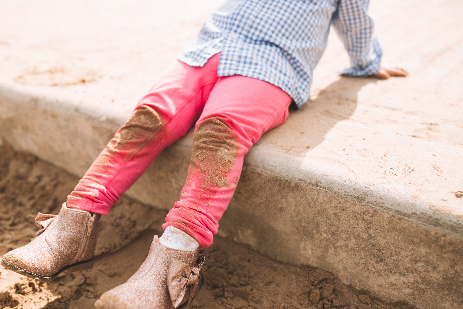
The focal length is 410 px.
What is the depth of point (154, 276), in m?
0.525
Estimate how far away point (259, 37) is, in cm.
70.2
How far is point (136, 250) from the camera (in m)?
0.745
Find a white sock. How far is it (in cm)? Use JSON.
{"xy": [178, 239], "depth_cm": 53.5}
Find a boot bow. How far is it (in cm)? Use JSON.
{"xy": [182, 279], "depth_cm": 53.0}
